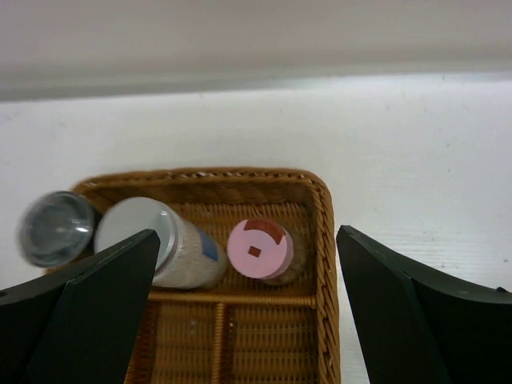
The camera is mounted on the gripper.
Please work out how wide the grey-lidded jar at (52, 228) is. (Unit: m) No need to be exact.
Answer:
0.06 metres
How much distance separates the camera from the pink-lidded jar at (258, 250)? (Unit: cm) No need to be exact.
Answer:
24 centimetres
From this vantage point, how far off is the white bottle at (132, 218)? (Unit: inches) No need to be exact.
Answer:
9 inches
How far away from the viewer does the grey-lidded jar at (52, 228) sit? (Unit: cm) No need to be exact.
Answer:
25 centimetres
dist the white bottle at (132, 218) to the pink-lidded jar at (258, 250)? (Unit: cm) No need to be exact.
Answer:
9 centimetres
